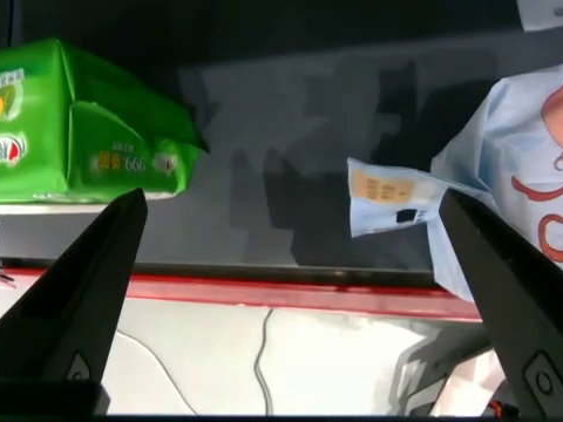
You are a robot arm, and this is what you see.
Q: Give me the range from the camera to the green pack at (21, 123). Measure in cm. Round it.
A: 16cm
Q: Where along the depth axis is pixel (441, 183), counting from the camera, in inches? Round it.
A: 5in
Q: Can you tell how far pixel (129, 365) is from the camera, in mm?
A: 1265mm
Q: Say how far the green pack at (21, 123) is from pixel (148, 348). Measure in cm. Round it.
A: 125cm
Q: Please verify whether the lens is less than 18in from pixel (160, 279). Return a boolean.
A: true
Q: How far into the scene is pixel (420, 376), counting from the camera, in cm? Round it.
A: 104cm
